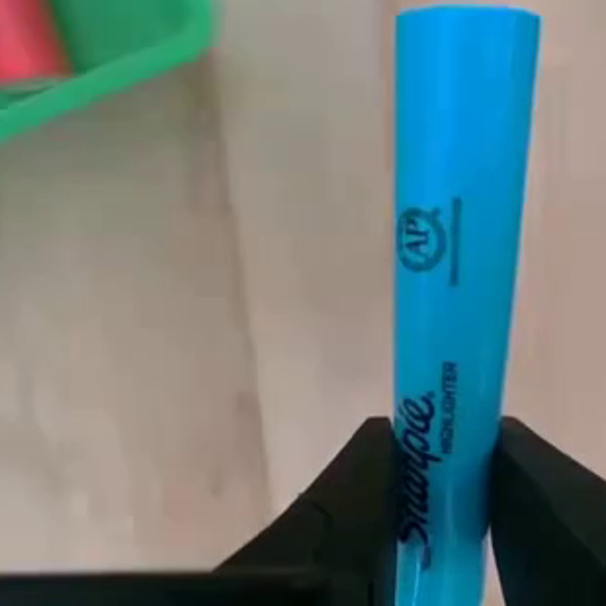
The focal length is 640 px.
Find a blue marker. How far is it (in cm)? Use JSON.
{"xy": [468, 45], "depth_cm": 7.4}
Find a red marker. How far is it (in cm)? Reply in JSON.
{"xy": [38, 71], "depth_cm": 15.2}
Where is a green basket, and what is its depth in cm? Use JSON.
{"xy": [137, 26], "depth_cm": 16.5}
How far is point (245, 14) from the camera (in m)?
0.171
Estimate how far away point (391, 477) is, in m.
0.084
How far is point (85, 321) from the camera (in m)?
0.186
